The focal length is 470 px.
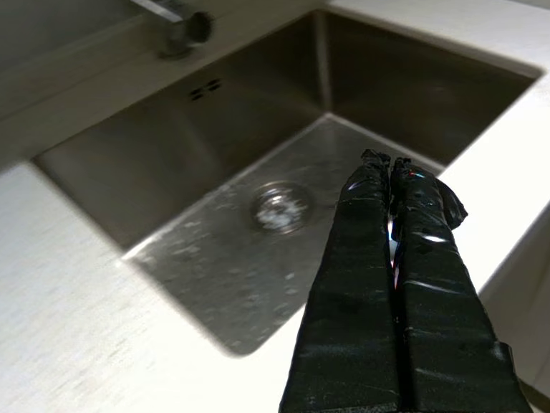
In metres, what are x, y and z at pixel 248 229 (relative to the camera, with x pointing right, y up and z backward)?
(-0.039, -0.036, -0.731)

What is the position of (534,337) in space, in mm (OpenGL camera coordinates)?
(511, -259, -858)

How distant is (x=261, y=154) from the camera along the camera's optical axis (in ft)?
2.74

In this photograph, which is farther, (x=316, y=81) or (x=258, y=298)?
(x=316, y=81)

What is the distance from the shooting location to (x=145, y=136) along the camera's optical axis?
0.68 meters

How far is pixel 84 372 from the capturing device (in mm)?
355

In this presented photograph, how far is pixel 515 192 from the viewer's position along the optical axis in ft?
1.33

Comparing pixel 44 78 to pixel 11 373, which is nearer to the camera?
pixel 11 373

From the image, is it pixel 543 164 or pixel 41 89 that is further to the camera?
pixel 41 89

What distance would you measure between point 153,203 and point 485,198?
49.4 cm

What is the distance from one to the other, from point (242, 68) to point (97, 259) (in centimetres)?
40.9

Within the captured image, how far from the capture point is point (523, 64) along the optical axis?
56.0cm

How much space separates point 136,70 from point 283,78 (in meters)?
0.23

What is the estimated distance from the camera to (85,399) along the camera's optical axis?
0.34 metres

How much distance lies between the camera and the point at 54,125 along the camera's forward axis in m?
0.62

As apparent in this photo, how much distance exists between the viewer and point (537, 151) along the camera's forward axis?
0.44 m

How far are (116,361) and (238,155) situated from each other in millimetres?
494

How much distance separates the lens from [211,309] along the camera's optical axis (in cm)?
64.3

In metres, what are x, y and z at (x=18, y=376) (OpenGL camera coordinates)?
(-0.182, -0.123, -0.362)

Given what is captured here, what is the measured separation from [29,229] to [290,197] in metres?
0.39

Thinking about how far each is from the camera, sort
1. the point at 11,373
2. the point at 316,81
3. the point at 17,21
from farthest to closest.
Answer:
the point at 316,81
the point at 17,21
the point at 11,373

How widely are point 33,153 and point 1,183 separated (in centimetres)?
5.6

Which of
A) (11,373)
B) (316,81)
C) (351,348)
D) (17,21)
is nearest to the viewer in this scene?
(351,348)
